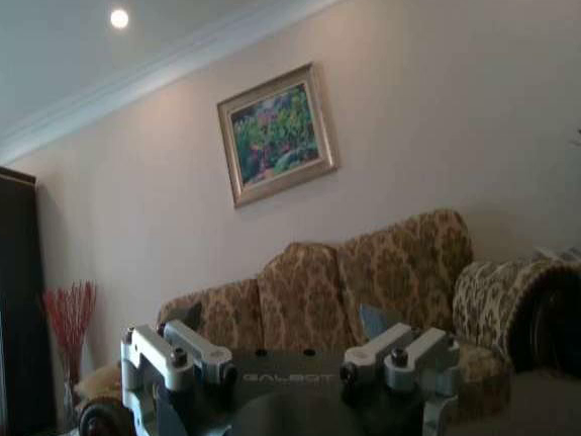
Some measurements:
### For the framed painting, is its width over 1ft? True or false?
true

### What is the distance between the camera and the framed painting, in feet?
~8.2ft

